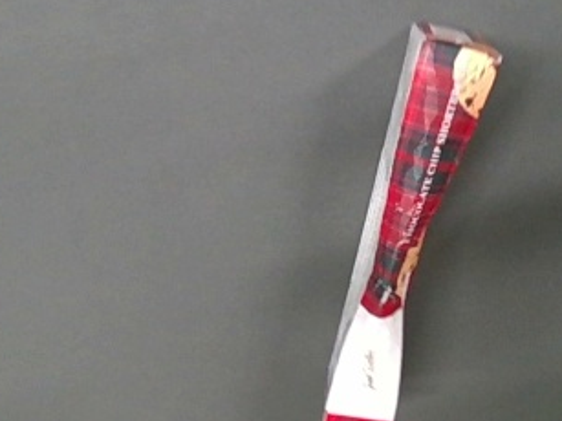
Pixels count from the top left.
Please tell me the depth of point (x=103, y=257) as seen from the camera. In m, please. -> 0.471 meters
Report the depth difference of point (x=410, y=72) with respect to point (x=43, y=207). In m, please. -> -0.087 meters
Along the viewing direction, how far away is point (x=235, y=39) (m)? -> 0.423 meters
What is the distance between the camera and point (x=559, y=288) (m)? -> 0.464 meters
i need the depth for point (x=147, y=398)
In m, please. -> 0.504 meters
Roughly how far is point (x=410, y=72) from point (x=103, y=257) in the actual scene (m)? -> 0.233 meters
